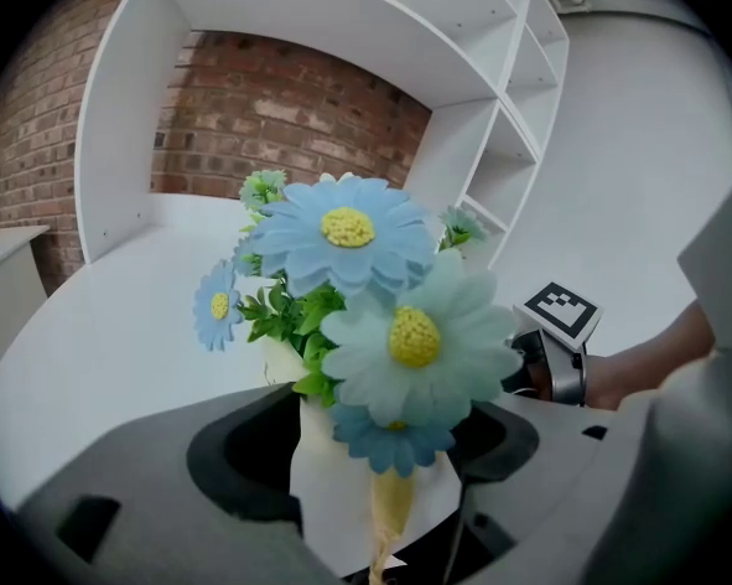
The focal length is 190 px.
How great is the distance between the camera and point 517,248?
51.4cm

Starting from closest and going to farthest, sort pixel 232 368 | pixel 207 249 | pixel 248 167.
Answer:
pixel 232 368 < pixel 207 249 < pixel 248 167

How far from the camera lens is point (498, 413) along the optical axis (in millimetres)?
70

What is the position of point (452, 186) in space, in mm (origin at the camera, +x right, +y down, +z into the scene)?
(197, -243, 371)

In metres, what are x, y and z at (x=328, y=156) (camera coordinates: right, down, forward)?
(-0.111, -0.399, 0.476)

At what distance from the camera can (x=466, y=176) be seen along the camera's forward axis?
33.7 cm

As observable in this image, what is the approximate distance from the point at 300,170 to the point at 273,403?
57.9cm

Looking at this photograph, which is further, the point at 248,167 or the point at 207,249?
the point at 248,167

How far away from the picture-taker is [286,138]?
1.330 feet

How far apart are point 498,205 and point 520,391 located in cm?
63.0

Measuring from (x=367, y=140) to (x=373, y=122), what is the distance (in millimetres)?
63

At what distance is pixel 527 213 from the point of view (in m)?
0.47

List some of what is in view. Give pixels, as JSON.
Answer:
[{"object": "brick wall", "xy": [283, 124]}, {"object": "white flower pot", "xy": [332, 491]}]

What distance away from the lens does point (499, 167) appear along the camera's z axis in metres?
0.48

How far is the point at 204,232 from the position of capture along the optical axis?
0.38 meters

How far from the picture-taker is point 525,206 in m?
0.47

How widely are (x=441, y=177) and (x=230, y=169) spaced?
1.828 feet

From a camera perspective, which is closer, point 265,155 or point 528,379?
point 528,379
